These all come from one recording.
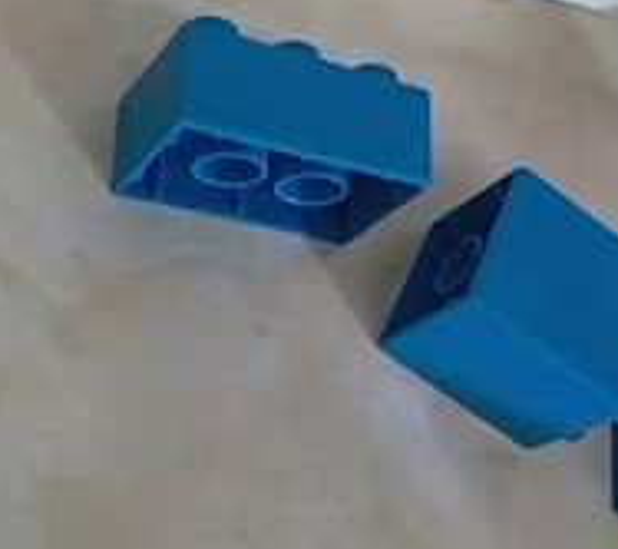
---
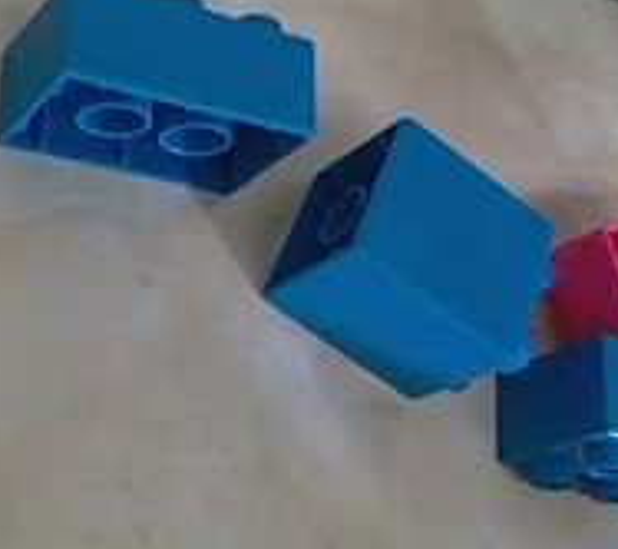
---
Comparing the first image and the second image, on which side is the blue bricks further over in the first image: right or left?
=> Right.
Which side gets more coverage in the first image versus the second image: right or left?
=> Left.
